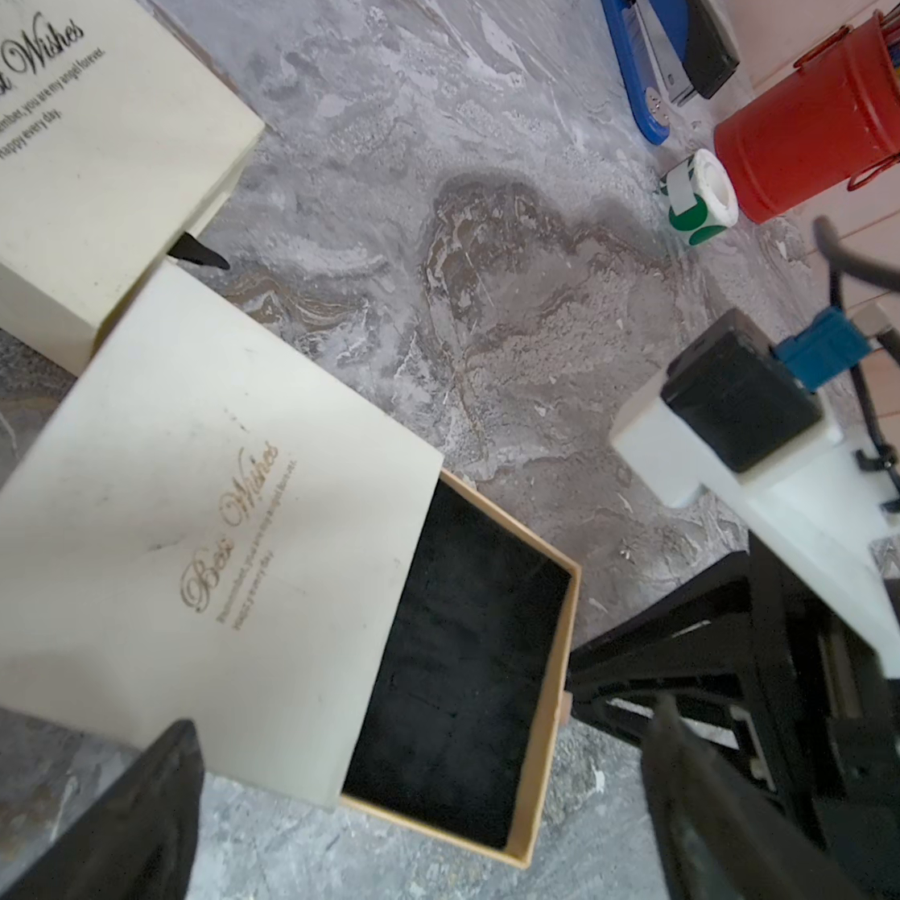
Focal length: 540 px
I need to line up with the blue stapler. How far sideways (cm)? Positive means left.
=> -16.6
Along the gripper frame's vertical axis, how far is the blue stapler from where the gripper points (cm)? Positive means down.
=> -13.3
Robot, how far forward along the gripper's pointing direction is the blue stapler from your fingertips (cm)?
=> 35.6
